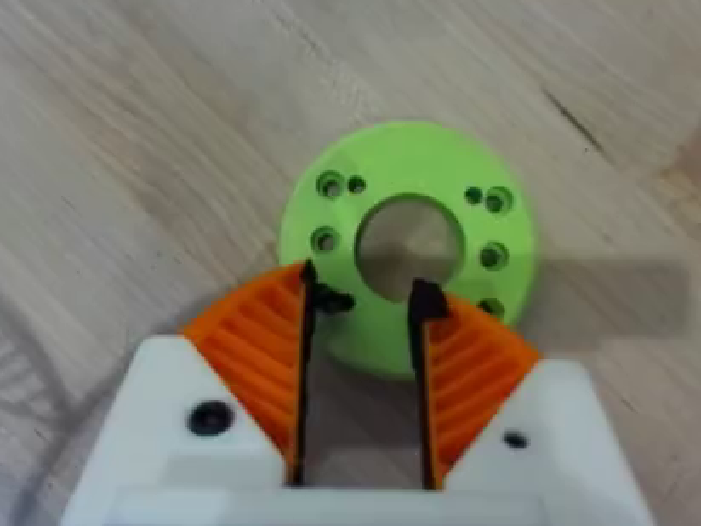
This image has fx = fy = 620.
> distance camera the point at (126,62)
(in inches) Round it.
~9 inches.
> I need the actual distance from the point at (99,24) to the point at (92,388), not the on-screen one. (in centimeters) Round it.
~13 centimeters.
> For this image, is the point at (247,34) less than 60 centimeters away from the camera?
Yes.
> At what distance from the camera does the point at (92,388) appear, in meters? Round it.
~0.23 meters.
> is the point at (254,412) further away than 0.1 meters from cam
Yes.
